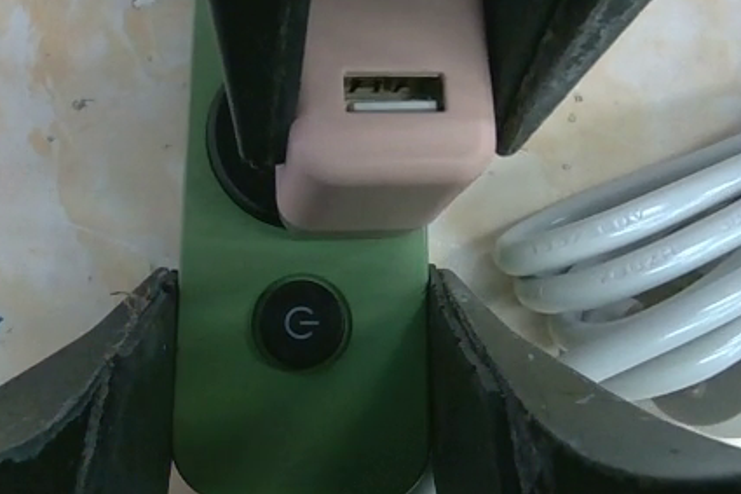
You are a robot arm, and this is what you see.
from the fingertips, is the green power strip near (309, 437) under 0.01 m away
Format: JSON
=> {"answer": false}
my fingertips and the round power button: how far apart? [m] Roughly is fine. Format: JSON
=> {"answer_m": 0.02}
